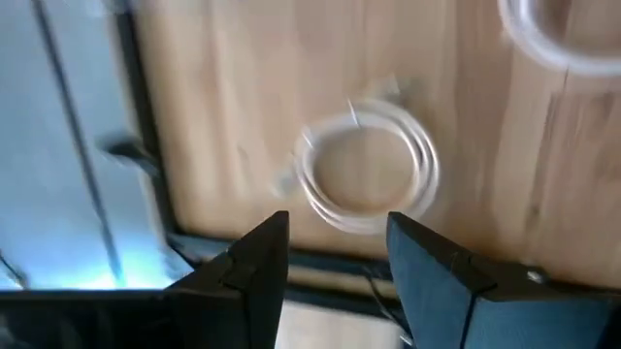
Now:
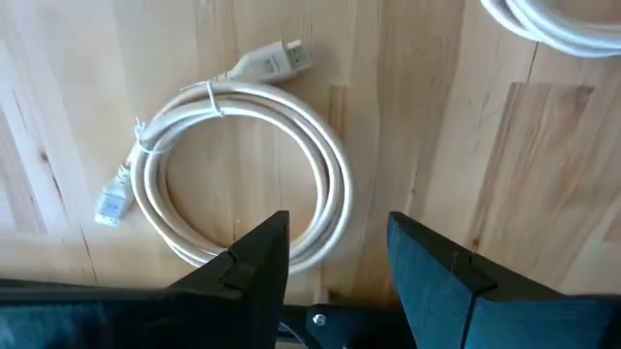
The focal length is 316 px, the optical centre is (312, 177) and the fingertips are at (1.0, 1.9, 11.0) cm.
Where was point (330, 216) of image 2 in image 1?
[425, 188]
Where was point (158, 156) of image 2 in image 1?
[316, 153]
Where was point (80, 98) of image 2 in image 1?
[271, 116]
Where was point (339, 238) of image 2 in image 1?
[431, 204]
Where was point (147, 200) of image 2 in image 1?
[306, 180]
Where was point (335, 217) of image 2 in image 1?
[428, 189]
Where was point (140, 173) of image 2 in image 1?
[303, 163]
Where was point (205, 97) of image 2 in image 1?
[349, 115]
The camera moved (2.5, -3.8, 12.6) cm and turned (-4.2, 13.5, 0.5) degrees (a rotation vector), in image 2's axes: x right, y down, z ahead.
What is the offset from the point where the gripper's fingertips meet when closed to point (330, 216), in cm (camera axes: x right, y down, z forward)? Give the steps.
Match in image 1: (425, 188)
Lens distortion: small
Corrected for the turn = (425, 188) rotated by (4.2, -13.5, -0.5) degrees = (346, 164)
Parallax in y = 164 - 216 = -52 px
Pixels from centre = 164 - 177 = -13 px
Depth = (focal length × move down - pixels from centre × move ahead) / parallax = (316 × (-3.8) - (-13) × 12.6) / (-52) = (-1200.8 - (-163.8)) / (-52) = -1037 / (-52) = 19.9 cm
Right of the camera = (x - centre x) × depth / focal length = (330 - 312) × 19.9 / 316 = 1.1 cm
Down from the camera = (y - centre y) × depth / focal length = (216 - 177) × 19.9 / 316 = 2.5 cm
From the fingertips = (right, down, depth) - fingertips = (1.1, 2.5, 19.9) - (1.0, 1.9, 11.0) = (0.1, 0.6, 8.9) cm
Between the fingers? no
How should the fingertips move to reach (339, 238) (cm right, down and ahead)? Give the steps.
Match in image 1: (431, 204)
Lens distortion: small
Corrected for the turn = (431, 204) rotated by (4.2, -13.5, -0.5) degrees = (351, 179)
Parallax in y = 179 - 238 = -59 px
Pixels from centre = 179 - 177 = 2 px
Depth = (focal length × move down - pixels from centre × move ahead) / parallax = (316 × (-3.8) - 2 × 12.6) / (-59) = (-1200.8 - 25.2) / (-59) = -1226 / (-59) = 20.8 cm
Right of the camera = (x - centre x) × depth / focal length = (339 - 312) × 20.8 / 316 = 1.8 cm
Down from the camera = (y - centre y) × depth / focal length = (238 - 177) × 20.8 / 316 = 4.0 cm
From the fingertips = (right, down, depth) - fingertips = (1.8, 4.0, 20.8) - (1.0, 1.9, 11.0) = (0.8, 2.1, 9.8) cm
Between the fingers? no
